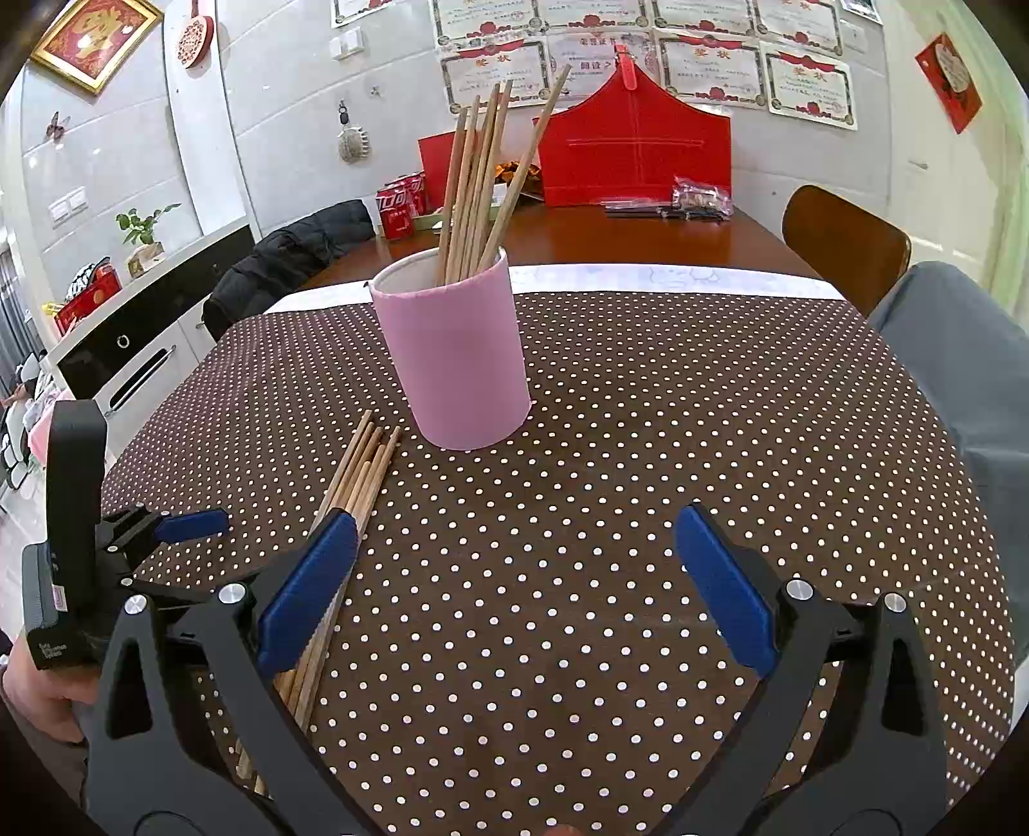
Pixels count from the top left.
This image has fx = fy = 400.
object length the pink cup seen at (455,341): 133 mm
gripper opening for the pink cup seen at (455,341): 76 mm
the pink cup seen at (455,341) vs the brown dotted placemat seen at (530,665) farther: the pink cup
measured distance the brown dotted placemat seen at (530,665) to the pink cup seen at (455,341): 162 mm
